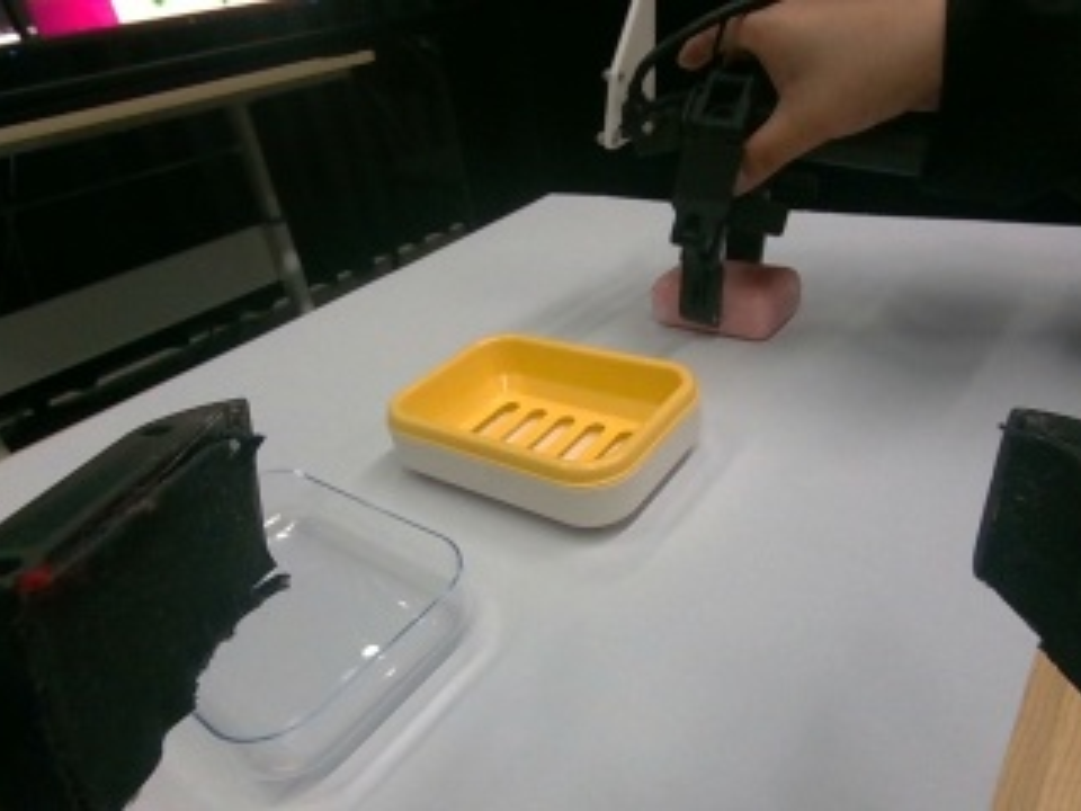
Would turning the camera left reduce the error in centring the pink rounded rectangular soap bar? no
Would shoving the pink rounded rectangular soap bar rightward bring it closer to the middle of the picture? no
